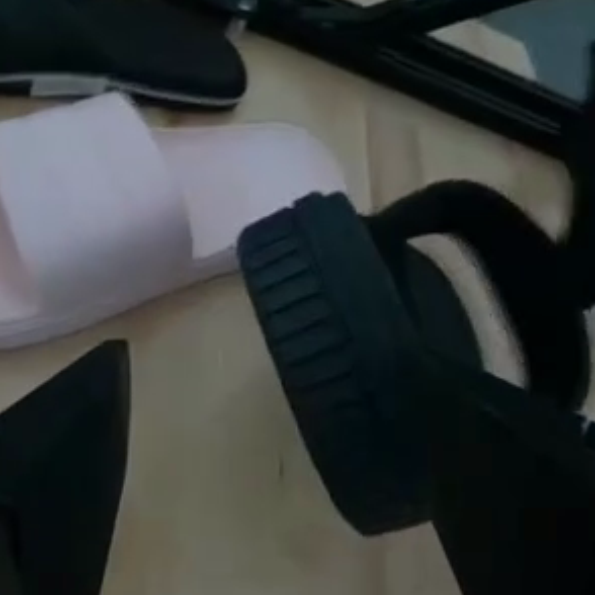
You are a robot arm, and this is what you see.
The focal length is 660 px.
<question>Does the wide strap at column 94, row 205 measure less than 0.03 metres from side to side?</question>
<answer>no</answer>
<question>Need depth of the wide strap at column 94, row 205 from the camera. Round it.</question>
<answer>0.27 metres</answer>
